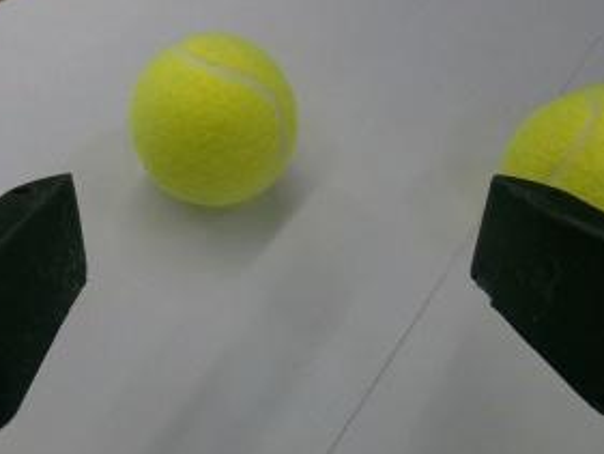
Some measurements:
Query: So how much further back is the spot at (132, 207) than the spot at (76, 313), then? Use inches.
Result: Roughly 1.2 inches
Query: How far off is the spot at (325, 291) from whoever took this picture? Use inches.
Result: Roughly 7.5 inches
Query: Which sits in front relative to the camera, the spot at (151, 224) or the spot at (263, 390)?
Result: The spot at (263, 390)
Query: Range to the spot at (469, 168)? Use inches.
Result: Roughly 9.3 inches
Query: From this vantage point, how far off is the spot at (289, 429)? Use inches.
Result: Roughly 6.2 inches
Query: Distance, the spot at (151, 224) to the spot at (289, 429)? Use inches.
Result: Roughly 3.9 inches
